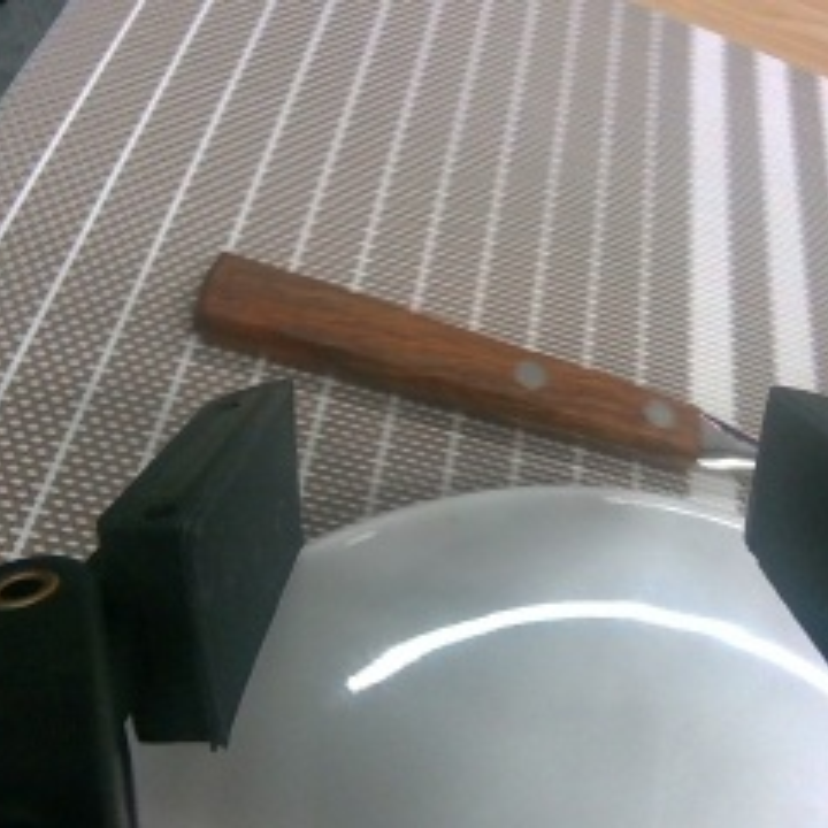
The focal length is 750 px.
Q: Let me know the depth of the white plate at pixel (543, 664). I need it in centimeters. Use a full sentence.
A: The camera is separated from the white plate at pixel (543, 664) by 10.8 centimeters.
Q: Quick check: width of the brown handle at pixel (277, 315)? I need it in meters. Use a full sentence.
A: To grasp the brown handle at pixel (277, 315), the gripper must open about 0.014 meters.
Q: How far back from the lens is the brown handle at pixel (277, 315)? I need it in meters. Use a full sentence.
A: The estimated depth of the brown handle at pixel (277, 315) from the camera is 0.135 meters.
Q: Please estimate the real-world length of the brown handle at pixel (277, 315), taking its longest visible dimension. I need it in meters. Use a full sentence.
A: The overall length of the brown handle at pixel (277, 315) works out to 0.099 meters.
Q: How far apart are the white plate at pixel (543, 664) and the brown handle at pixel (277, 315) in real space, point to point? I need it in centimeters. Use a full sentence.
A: The straight-line distance between the white plate at pixel (543, 664) and the brown handle at pixel (277, 315) is 7.5 centimeters.
